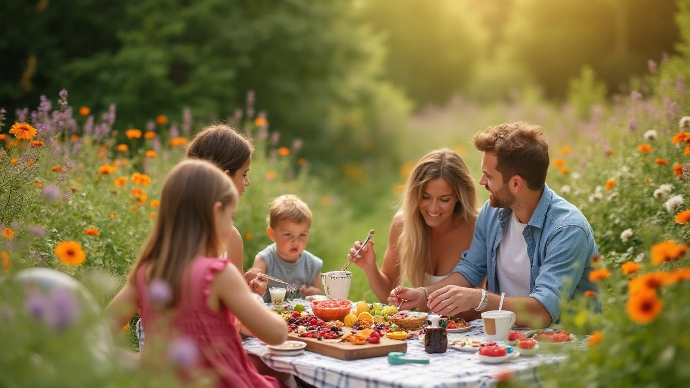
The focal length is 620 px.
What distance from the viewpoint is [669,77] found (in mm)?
6833

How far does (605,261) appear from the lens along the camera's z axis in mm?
4727

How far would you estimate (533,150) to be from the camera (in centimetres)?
347

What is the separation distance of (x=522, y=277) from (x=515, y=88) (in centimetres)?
1966

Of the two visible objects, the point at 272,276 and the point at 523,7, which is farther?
the point at 523,7

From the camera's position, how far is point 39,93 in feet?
34.6

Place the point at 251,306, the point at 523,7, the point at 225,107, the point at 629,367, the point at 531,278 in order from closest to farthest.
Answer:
the point at 629,367 → the point at 251,306 → the point at 531,278 → the point at 225,107 → the point at 523,7

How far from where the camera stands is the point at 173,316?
236cm

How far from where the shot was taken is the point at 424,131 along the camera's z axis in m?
15.8

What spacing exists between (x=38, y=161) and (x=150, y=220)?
1188 mm

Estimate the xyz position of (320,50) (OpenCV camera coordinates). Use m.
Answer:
(-0.52, -2.99, 12.91)

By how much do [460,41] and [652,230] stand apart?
2329cm

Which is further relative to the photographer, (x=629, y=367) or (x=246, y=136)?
(x=246, y=136)

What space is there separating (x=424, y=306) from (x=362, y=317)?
2.15 ft

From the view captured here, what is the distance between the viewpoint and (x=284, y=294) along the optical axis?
11.4 ft

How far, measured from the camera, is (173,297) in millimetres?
2353

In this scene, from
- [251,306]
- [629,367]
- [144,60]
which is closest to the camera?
[629,367]

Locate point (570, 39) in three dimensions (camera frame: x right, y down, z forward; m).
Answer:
(8.02, -5.51, 22.03)

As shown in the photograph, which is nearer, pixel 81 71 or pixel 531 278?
pixel 531 278

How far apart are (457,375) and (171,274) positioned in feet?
3.75

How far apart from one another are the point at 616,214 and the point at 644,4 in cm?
1645

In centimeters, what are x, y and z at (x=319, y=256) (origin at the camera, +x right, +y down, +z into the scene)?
(-29, 69, 690)

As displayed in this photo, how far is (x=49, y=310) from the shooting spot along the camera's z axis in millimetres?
1661
